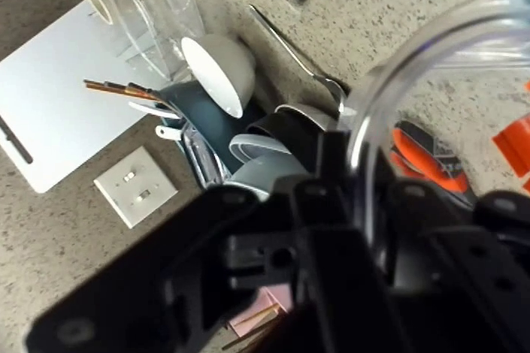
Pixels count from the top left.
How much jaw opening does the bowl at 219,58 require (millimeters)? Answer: 100 millimeters.
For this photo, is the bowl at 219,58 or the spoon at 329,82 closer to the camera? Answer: The spoon.
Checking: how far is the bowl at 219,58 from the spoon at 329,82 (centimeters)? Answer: 16.3 centimeters.
